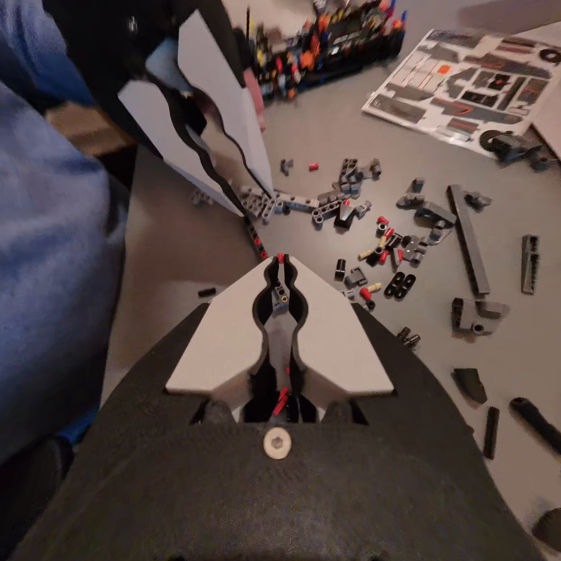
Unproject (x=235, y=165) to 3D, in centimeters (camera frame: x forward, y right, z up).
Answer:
(27.3, -5.2, 13.3)

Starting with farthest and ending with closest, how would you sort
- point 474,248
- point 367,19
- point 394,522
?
point 367,19, point 474,248, point 394,522

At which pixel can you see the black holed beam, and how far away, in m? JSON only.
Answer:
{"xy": [254, 237], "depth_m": 0.232}

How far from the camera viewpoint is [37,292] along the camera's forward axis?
17.7cm

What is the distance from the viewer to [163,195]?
10.82 inches

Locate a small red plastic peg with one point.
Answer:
(280,258)

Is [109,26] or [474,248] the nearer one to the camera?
[109,26]

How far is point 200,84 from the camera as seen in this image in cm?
14.0

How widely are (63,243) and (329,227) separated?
0.763 feet

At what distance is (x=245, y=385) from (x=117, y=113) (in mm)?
185

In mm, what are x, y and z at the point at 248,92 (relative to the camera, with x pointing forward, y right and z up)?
(142, -20, 114)

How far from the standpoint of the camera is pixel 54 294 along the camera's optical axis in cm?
18.6

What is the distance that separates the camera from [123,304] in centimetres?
23.4

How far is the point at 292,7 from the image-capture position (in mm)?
360

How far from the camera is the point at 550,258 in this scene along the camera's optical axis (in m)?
0.18

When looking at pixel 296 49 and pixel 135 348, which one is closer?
pixel 135 348

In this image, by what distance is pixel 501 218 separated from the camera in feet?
0.66

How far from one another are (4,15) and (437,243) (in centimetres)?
45.0

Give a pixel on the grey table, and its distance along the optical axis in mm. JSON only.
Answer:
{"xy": [379, 145], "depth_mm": 248}

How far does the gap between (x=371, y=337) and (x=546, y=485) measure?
0.593 feet
